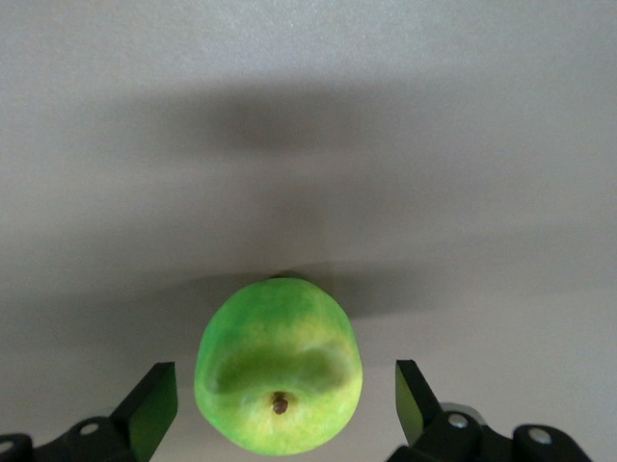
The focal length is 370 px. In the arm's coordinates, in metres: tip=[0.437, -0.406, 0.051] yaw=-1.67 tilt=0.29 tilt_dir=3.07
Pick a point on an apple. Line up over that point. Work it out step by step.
Apple: at (280, 368)
Spot straight below the gripper: (286, 368)
Gap right in the picture: about -0.002 m
Gap up in the picture: about 0.003 m
Picture right, in the arm's axes = (cos(yaw), sin(yaw)) = (cos(-1.67), sin(-1.67)) = (-0.099, -0.995)
Picture up, in the arm's axes = (-sin(yaw), cos(yaw)) = (0.995, -0.099)
Move = gap right * picture right + gap up * picture up = -0.002 * (-0.099, -0.995) + 0.003 * (0.995, -0.099) = (0.003, 0.002) m
New position = tip + move = (0.437, -0.406) + (0.003, 0.002) = (0.440, -0.404) m
Distance to move = sqrt(0.003^2 + 0.002^2) = 0.004 m
Lined up before moving (within 0.02 m)? 0.004 < 0.02, so yes
